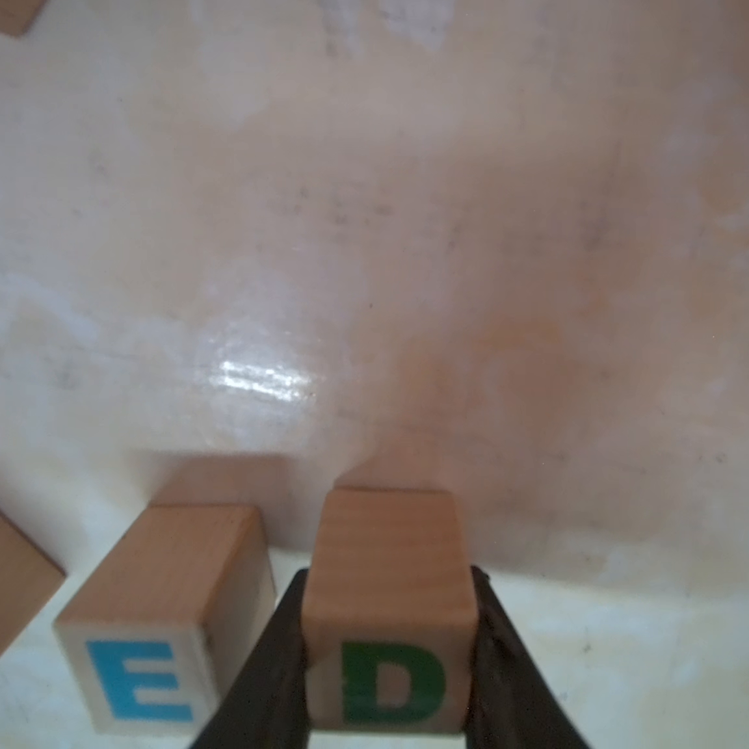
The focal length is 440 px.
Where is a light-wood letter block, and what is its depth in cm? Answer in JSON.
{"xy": [390, 612], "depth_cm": 7.2}
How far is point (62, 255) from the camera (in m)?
0.087
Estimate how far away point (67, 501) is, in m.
0.107
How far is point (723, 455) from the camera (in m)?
0.091
